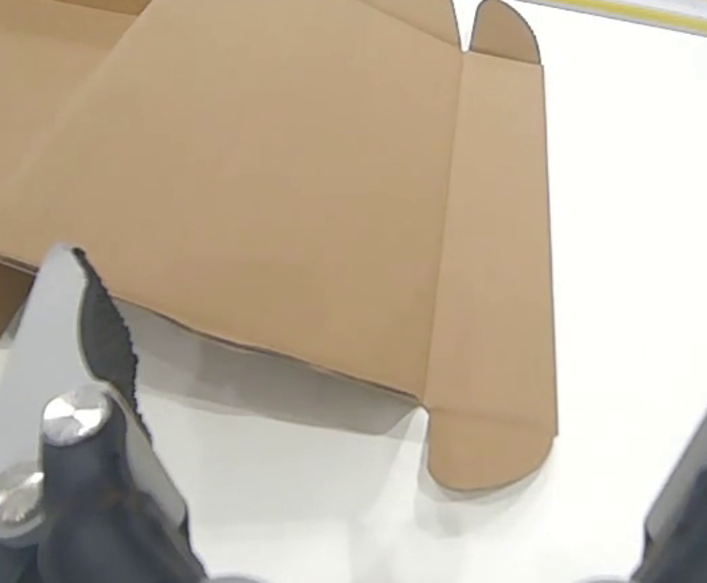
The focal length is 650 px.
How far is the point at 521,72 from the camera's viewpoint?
1.560 feet

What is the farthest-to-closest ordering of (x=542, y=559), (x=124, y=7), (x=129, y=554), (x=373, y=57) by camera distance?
(x=124, y=7) > (x=373, y=57) > (x=542, y=559) > (x=129, y=554)

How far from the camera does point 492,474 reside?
0.920 ft

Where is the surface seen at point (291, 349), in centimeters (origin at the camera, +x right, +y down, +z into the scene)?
(-2.5, 2.5, 28.8)

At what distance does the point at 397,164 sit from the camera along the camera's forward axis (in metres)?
0.382

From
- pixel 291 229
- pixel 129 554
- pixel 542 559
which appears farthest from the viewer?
pixel 291 229

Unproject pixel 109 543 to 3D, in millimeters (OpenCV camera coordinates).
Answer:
(-26, 27, 76)

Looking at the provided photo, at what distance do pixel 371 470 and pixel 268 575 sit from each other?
0.058 m

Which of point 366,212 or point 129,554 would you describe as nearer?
point 129,554

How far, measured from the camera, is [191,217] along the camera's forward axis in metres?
0.309

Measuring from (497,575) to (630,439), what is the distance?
0.309 feet

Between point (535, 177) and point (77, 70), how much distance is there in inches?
12.39

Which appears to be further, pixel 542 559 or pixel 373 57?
pixel 373 57

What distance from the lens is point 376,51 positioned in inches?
17.17

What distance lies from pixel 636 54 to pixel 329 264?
14.63 inches

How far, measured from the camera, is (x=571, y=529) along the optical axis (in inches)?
11.10

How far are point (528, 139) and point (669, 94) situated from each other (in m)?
0.155

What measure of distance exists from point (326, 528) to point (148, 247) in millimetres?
141

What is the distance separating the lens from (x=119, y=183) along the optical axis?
304 mm

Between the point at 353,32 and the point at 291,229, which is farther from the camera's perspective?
the point at 353,32

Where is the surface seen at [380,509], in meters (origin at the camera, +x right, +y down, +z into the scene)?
(0.013, 0.092, 0.284)

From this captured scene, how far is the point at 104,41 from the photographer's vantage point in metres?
0.461

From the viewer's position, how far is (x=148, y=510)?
0.281 ft
